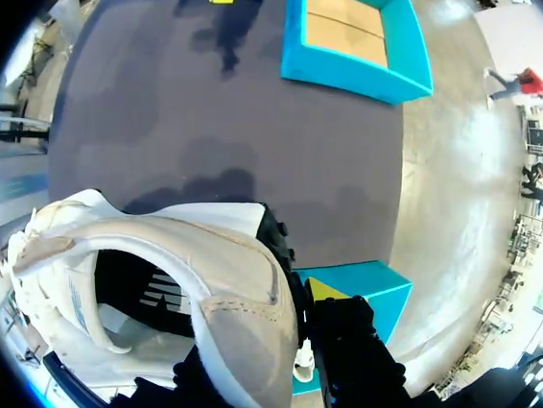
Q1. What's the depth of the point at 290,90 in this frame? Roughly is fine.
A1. Approximately 36 cm

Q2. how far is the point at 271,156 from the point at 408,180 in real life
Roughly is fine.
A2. Approximately 150 cm

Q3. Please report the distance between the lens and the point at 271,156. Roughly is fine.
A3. Approximately 39 cm

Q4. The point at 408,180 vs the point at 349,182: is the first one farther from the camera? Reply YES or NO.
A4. YES

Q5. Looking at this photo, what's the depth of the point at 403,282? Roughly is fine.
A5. Approximately 36 cm

